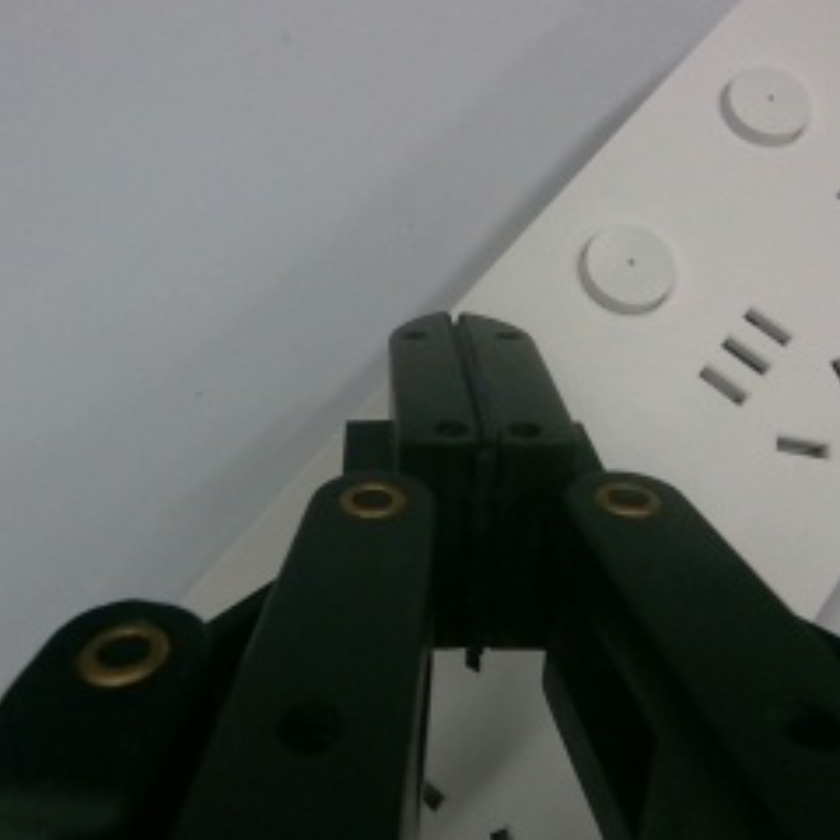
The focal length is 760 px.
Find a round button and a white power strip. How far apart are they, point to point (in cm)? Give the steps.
Round button: pixel (764, 96), depth ~ 12.9 cm
White power strip: pixel (761, 285), depth ~ 12.1 cm
Difference across the image ~ 3.4 cm
Depth difference = 12.9 - 12.1 = 0.8 cm
Distance = sqrt(difference across the image**2 + depth difference**2) = sqrt(3.4**2 + 0.8**2) = 3.5 cm
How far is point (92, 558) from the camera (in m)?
0.134
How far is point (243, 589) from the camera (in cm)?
9.6
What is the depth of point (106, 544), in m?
0.135
